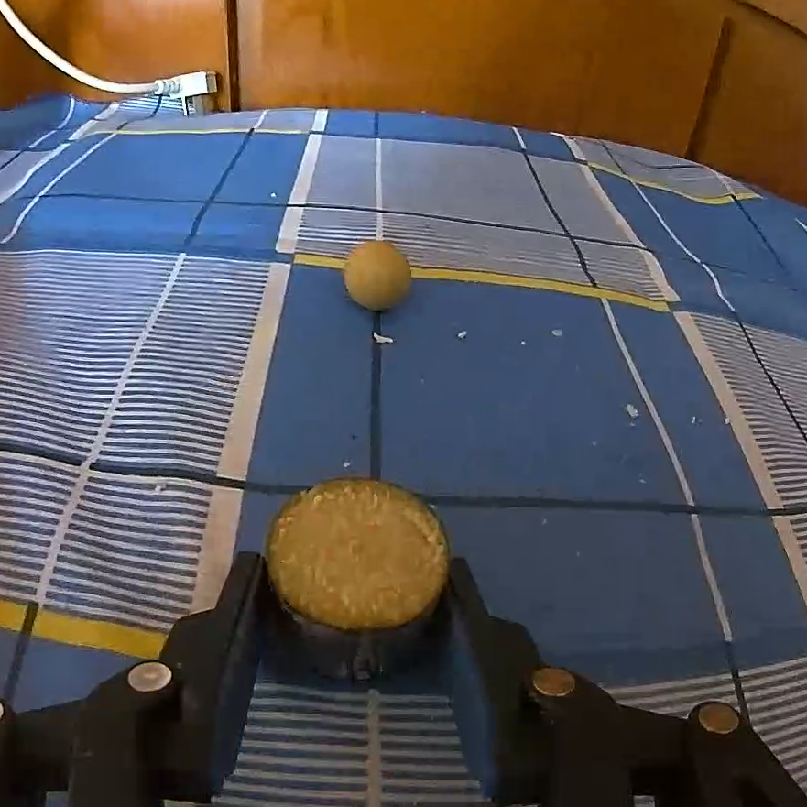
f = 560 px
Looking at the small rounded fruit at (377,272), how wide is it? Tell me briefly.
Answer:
Somewhere near 2.4 cm.
